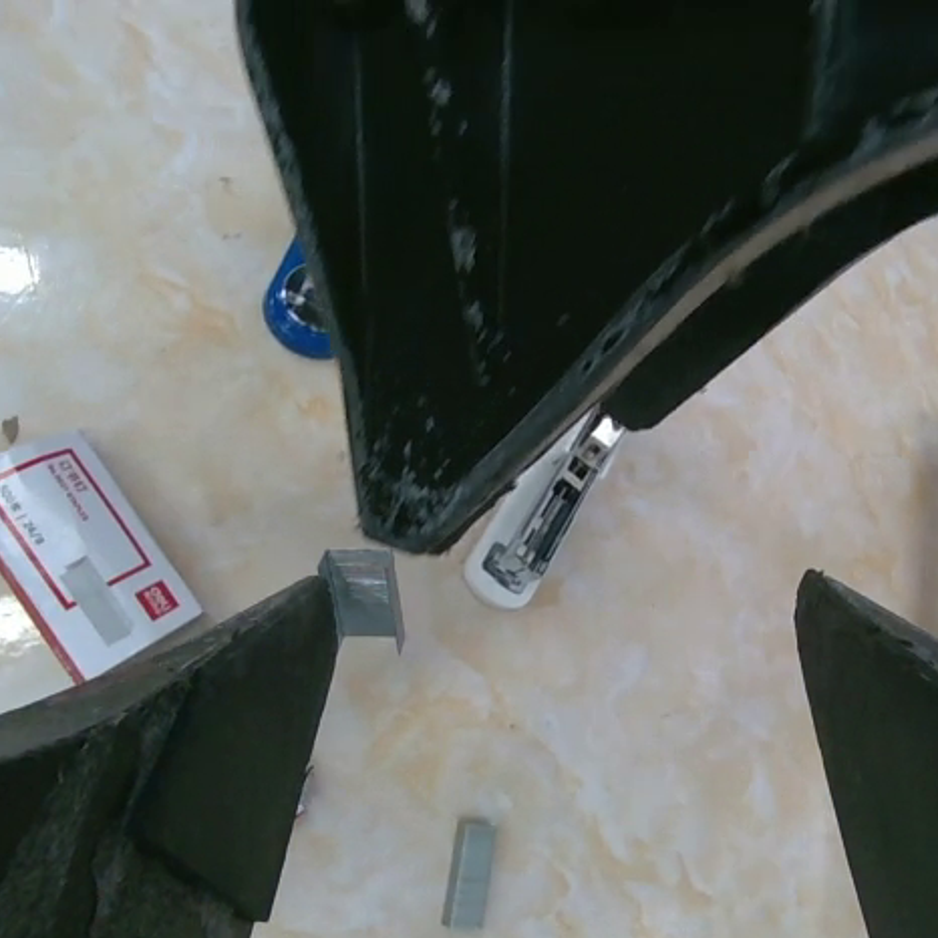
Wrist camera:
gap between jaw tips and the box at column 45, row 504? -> Approximately 17.3 cm.
